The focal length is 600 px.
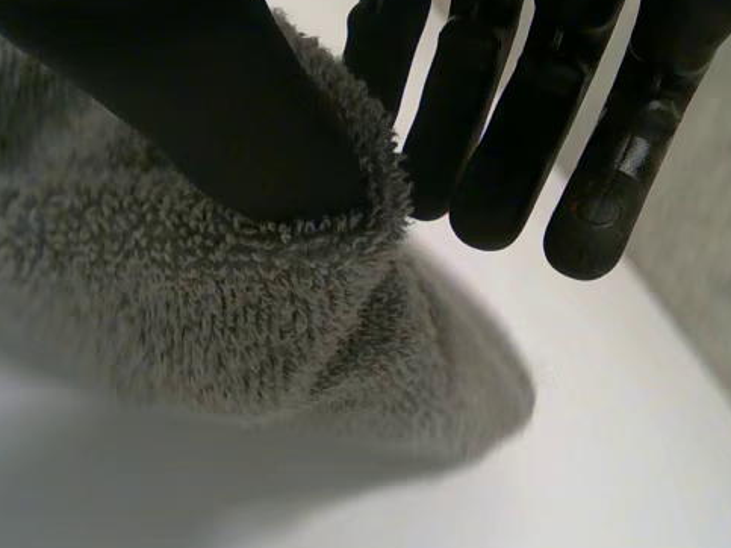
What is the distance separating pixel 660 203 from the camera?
60.7 cm

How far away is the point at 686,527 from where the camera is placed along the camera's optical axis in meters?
0.392

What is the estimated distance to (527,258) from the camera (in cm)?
46.6

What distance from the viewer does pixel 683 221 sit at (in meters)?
0.594

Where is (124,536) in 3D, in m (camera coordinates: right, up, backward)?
(-0.084, -0.092, -0.215)

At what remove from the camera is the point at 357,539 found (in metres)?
0.260

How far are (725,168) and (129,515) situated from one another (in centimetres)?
59.4

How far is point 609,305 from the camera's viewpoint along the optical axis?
1.704 ft

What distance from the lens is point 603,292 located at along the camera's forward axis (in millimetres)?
528

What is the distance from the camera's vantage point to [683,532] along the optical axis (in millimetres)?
387

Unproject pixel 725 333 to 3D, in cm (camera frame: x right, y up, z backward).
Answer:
(36.1, -6.0, -57.6)

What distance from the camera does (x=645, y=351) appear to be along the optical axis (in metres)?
0.510

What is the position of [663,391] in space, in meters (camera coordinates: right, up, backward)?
(0.251, -0.099, -0.488)
